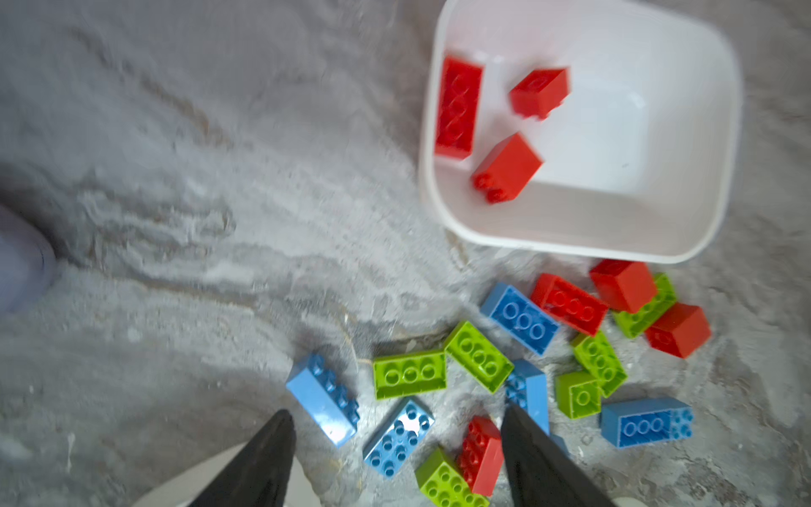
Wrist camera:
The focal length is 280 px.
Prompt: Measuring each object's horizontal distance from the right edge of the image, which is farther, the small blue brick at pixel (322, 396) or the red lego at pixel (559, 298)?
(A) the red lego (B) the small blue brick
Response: B

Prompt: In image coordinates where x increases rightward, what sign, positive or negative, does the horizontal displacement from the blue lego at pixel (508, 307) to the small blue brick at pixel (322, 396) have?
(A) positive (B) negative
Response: B

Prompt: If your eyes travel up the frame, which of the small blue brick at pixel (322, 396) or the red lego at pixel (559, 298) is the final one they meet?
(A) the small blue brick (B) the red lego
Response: B

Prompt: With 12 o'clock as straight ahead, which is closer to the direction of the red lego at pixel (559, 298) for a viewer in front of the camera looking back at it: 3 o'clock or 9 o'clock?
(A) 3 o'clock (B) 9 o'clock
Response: B

